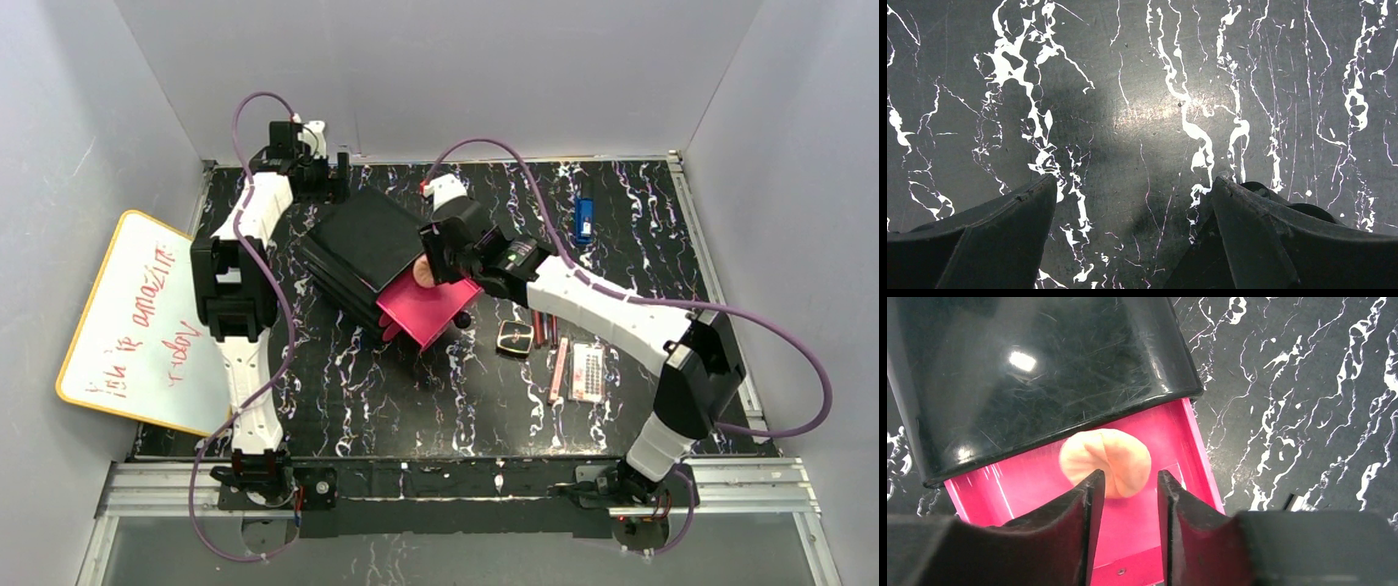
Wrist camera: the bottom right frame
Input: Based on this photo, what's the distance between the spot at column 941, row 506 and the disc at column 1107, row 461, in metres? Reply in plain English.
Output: The distance from the spot at column 941, row 506 to the disc at column 1107, row 461 is 0.30 metres.
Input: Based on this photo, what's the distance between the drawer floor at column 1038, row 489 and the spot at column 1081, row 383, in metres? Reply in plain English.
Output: The distance from the drawer floor at column 1038, row 489 to the spot at column 1081, row 383 is 0.10 metres.
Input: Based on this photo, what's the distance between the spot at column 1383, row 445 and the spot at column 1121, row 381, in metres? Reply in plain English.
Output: The distance from the spot at column 1383, row 445 to the spot at column 1121, row 381 is 0.36 metres.
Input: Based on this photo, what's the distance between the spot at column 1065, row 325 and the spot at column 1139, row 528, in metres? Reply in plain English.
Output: The distance from the spot at column 1065, row 325 to the spot at column 1139, row 528 is 0.15 metres.
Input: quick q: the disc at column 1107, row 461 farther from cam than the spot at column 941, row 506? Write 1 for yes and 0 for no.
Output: 0
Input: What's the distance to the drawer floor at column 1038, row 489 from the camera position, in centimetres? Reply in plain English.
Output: Relative to the camera, the drawer floor at column 1038, row 489 sits at a depth of 20 centimetres.
